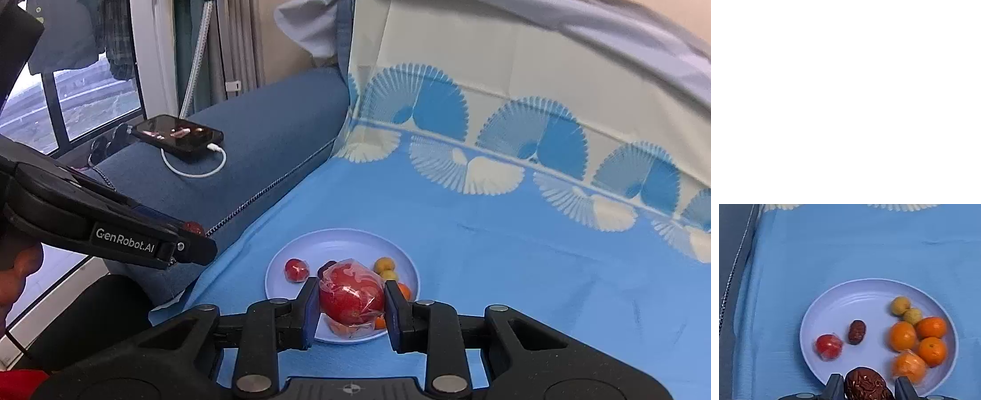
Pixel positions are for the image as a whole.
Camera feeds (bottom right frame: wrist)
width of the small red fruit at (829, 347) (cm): 3.5
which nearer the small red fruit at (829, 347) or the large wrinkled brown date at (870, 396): large wrinkled brown date
